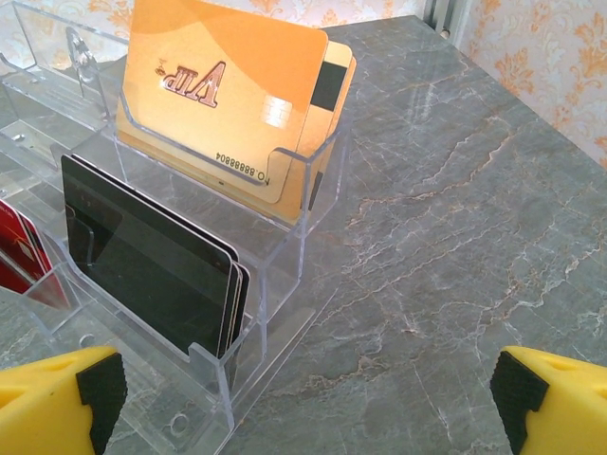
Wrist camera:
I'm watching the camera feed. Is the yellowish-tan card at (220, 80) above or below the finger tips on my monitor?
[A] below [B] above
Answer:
[B] above
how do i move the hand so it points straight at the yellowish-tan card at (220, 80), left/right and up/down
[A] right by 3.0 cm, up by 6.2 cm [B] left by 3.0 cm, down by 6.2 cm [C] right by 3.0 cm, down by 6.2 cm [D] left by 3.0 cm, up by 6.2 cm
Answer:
[D] left by 3.0 cm, up by 6.2 cm
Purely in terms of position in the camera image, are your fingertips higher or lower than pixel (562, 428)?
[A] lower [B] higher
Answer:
[B] higher
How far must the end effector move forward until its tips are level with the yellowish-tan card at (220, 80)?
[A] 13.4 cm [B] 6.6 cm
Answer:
[B] 6.6 cm
